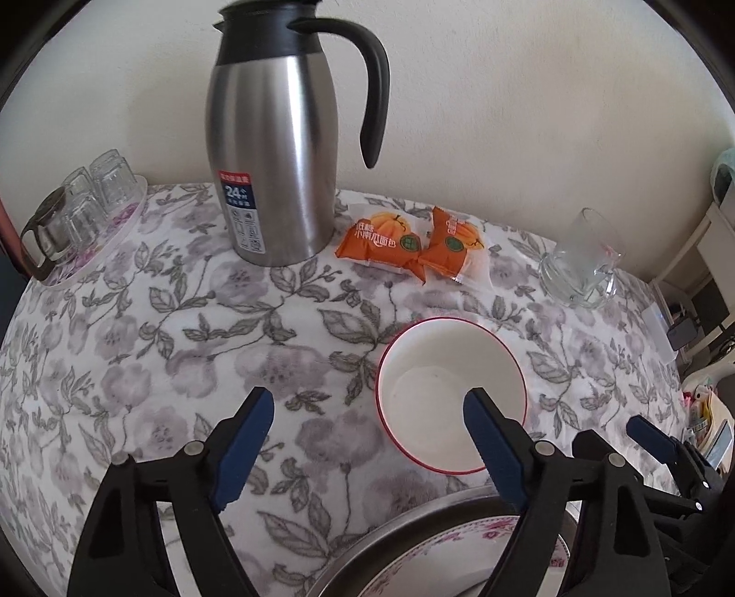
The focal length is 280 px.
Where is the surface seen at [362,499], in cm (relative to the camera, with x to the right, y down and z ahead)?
(-0.3, 14.1, 18.4)

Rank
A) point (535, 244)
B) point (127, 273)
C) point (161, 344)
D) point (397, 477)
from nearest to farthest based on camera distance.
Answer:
point (397, 477) < point (161, 344) < point (127, 273) < point (535, 244)

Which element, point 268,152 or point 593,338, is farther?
point 593,338

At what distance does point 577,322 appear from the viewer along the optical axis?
0.295 meters

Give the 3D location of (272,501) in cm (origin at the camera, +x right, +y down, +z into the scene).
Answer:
(-7.2, 14.3, 17.4)

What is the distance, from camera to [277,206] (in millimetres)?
228

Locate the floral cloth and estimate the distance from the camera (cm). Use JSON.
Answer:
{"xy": [184, 349], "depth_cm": 22.5}

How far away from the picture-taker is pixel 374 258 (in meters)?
0.276

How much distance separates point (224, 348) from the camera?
0.232 m

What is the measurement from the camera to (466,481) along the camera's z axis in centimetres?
19.6

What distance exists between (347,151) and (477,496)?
410 millimetres

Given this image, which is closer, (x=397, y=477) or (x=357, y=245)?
(x=397, y=477)

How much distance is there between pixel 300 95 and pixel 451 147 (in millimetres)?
240

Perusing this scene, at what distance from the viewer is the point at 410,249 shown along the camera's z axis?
277 millimetres

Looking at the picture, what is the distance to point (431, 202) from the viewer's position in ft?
1.320

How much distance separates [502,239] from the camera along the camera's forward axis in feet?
1.169

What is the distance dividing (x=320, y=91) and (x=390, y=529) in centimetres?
31.1

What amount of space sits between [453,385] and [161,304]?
310 mm
